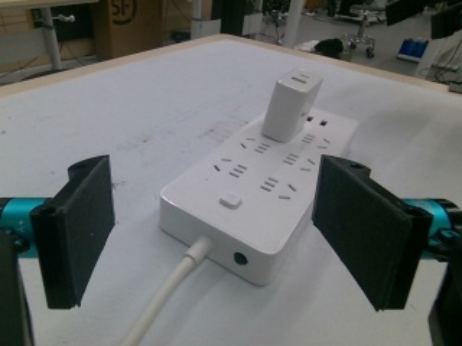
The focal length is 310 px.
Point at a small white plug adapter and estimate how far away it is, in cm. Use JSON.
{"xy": [298, 85], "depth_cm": 25.0}
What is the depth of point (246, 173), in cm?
23.2
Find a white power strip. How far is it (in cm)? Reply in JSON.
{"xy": [238, 201], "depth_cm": 20.2}
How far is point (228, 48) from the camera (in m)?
0.664
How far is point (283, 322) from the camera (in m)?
0.170
